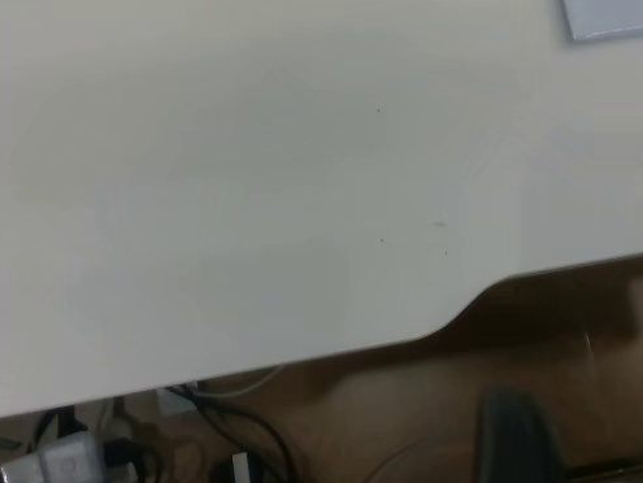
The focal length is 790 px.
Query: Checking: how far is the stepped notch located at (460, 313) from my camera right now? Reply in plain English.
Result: Relative to the camera, the stepped notch located at (460, 313) sits at a depth of 43.8 centimeters.
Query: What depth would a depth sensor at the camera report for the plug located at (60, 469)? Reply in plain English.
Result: From the viewpoint of this photo, the plug located at (60, 469) is 116.1 centimeters away.
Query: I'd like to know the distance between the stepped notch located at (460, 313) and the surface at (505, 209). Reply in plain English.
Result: Measured point to point, the stepped notch located at (460, 313) and the surface at (505, 209) are 6.5 centimeters apart.
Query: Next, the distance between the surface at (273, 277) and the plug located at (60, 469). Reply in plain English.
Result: The Euclidean distance from the surface at (273, 277) to the plug located at (60, 469) measures 85.7 centimeters.
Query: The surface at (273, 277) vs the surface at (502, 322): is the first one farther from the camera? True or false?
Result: false
